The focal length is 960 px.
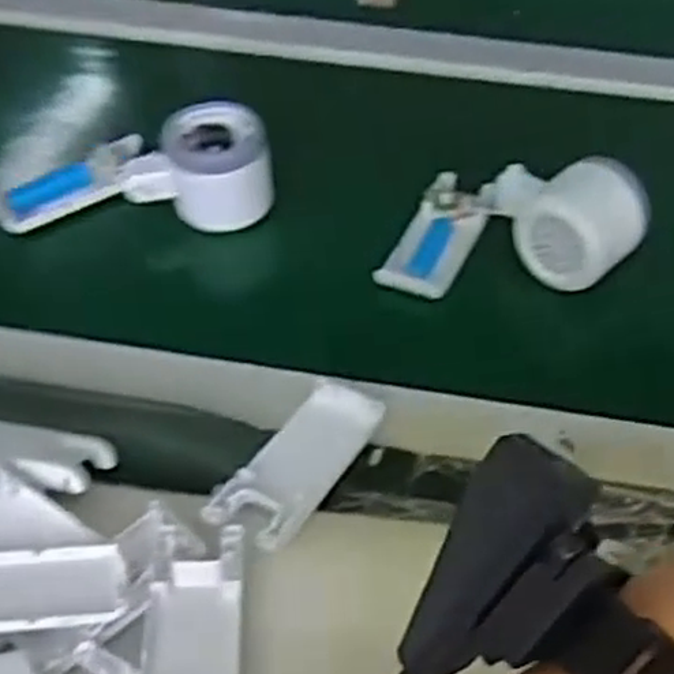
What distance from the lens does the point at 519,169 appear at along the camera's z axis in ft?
1.852

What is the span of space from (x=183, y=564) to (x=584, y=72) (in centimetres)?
49.4

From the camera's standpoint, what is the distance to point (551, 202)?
52.8 cm

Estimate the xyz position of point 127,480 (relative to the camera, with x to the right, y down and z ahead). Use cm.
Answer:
(-10.2, 7.3, 47.5)

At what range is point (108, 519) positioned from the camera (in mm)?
449

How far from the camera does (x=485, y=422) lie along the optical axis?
19.17 inches

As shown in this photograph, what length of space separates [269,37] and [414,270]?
0.279 metres

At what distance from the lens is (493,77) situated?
0.739 m

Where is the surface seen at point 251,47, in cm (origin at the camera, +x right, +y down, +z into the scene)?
(-5.8, -20.2, 75.1)

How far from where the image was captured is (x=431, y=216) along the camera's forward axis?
59.1 cm

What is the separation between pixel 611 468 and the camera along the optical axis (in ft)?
1.537

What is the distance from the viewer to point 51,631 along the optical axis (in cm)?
40.4

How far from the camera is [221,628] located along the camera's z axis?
390 mm

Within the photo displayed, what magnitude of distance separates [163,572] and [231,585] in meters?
0.029

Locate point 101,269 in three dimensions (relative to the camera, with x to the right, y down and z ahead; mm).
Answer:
(-150, -38, 652)
